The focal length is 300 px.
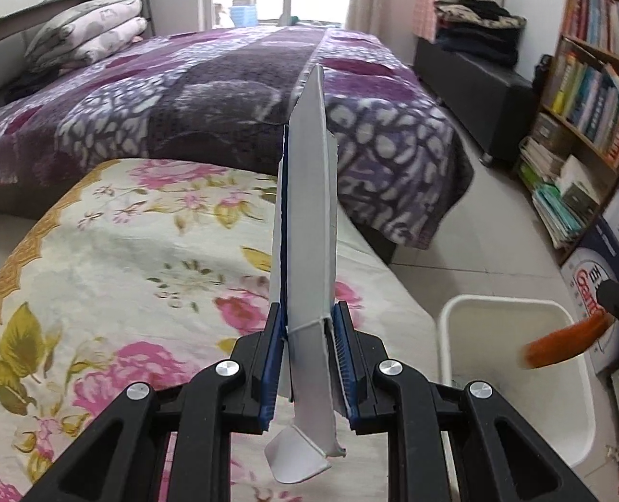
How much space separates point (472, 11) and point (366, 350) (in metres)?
1.872

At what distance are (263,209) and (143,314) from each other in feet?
0.649

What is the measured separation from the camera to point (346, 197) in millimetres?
480

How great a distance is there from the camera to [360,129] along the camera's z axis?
16.85 inches

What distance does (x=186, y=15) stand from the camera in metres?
1.729

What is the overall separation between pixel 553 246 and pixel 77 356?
1.202m

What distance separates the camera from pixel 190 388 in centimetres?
6.7

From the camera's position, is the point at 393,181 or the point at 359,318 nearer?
the point at 359,318

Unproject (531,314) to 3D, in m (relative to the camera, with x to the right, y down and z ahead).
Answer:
(0.290, 0.087, 0.300)

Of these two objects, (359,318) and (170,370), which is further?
(359,318)

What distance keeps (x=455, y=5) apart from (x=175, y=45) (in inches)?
58.64

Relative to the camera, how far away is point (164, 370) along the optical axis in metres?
0.231

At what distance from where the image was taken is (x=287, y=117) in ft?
1.411

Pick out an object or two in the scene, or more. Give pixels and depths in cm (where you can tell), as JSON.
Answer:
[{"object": "floral table", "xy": [123, 268], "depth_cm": 29.9}, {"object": "bin", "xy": [455, 335]}, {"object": "dark bench", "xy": [474, 81], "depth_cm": 101.0}, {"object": "purple blanket", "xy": [219, 91], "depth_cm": 45.2}, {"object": "peel", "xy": [565, 345]}, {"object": "flattened grey cardboard box", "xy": [308, 192]}]

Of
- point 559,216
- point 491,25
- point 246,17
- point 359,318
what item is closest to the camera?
point 359,318

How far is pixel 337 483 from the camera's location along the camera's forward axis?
0.178 meters

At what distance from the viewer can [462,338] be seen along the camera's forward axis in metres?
0.328

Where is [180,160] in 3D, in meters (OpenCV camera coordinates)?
(-0.222, -0.154, 0.456)
